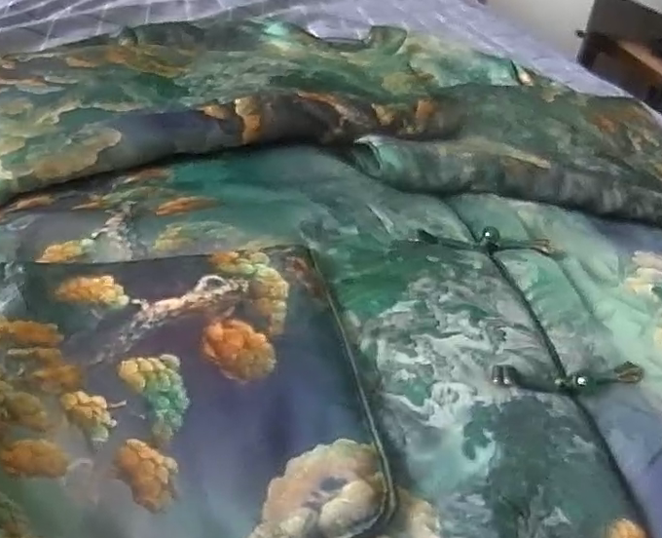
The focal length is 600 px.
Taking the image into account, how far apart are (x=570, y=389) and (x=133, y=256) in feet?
0.61

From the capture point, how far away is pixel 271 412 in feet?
0.62

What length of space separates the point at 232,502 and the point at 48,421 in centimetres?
6.5

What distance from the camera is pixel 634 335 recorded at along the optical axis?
256mm

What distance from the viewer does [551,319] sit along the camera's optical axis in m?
0.26

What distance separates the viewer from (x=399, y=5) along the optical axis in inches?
35.62

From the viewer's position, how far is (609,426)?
0.22 meters

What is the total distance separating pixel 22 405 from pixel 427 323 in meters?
0.15

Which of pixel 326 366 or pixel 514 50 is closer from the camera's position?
pixel 326 366

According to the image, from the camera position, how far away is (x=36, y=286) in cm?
21.5

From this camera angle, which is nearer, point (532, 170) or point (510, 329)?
point (510, 329)

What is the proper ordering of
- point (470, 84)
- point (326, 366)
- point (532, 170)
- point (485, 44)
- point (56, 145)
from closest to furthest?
point (326, 366) < point (56, 145) < point (532, 170) < point (470, 84) < point (485, 44)

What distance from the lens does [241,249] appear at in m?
0.25

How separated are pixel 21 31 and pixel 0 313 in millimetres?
438

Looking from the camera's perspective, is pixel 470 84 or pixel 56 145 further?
pixel 470 84

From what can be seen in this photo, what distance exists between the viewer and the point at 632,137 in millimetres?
471

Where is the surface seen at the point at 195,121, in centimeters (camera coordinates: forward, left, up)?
(32.7, 7.2, 8.5)

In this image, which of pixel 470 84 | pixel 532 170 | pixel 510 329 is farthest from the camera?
pixel 470 84

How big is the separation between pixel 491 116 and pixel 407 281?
23.8 cm

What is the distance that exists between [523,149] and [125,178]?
259 millimetres

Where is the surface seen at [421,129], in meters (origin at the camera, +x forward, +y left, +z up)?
(0.391, -0.061, 0.094)

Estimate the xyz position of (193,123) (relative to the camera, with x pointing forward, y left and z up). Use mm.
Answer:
(326, 73, 84)

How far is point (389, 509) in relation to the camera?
169 millimetres
